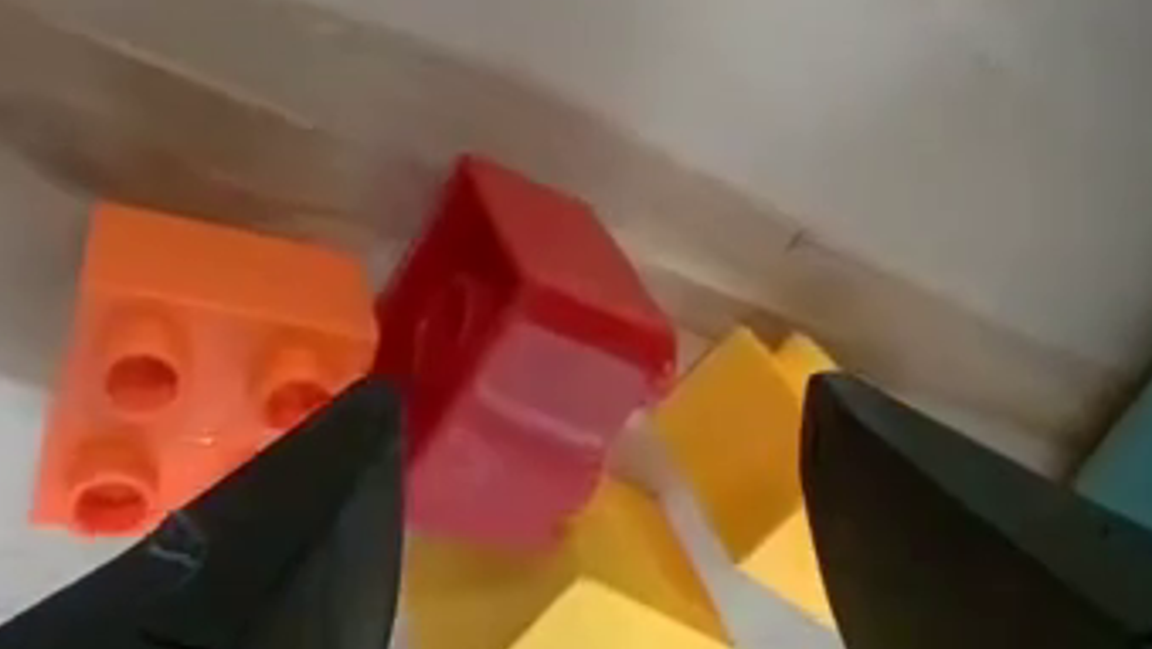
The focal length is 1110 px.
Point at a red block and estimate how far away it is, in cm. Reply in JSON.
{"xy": [525, 334], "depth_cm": 11.1}
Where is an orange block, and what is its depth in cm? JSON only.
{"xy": [225, 334], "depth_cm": 11.6}
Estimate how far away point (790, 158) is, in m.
0.147
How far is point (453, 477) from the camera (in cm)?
11.8
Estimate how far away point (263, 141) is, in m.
0.129
